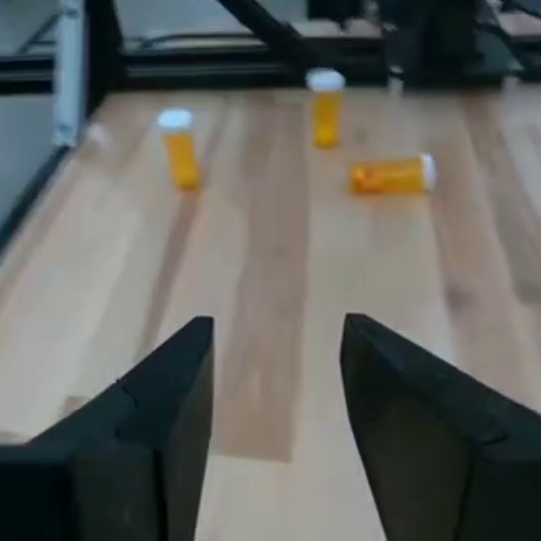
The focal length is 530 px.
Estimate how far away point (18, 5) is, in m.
3.468
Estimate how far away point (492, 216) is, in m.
0.390
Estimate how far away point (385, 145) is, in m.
0.472
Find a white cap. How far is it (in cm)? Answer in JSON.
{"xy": [326, 81], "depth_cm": 44.2}
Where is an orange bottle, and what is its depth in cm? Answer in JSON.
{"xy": [406, 176], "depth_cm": 41.2}
